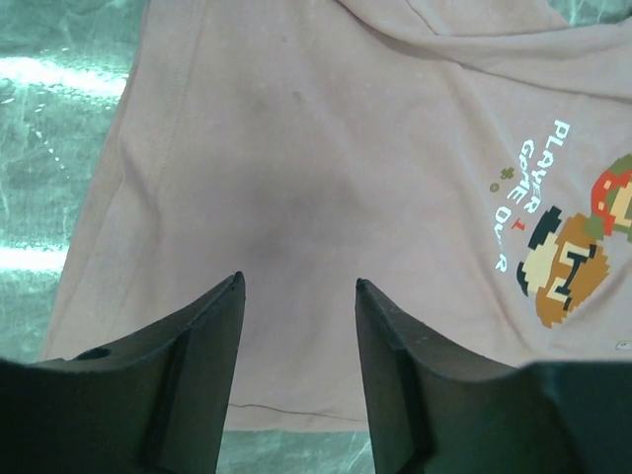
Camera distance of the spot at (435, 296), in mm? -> 310 mm.
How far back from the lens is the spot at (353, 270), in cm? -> 27.5 cm.
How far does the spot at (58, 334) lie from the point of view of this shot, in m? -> 0.212 m.
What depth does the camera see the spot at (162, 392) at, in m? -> 0.071 m.
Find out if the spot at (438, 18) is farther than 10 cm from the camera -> Yes.
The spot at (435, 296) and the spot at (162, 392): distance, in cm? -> 27.0 cm.
